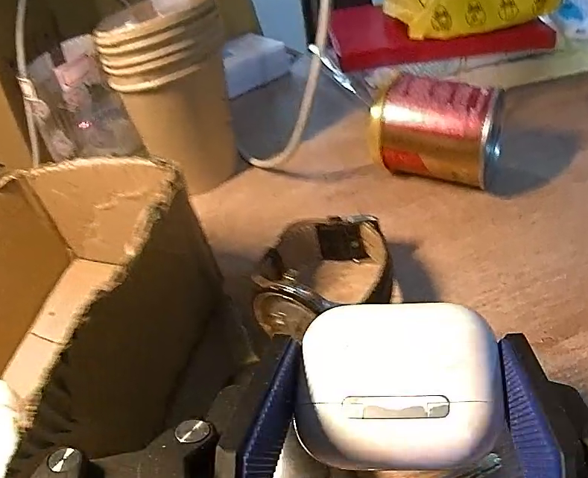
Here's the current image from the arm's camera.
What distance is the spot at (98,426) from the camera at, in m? It's roughly 0.134 m from the lens.
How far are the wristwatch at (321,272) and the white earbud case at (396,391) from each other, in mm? 119 mm or so.
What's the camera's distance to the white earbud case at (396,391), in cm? Close to 10.2 cm.
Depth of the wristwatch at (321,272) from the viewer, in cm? 21.9 cm.
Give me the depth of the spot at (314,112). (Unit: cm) 33.1 cm, roughly.
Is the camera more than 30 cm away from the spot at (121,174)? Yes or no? no
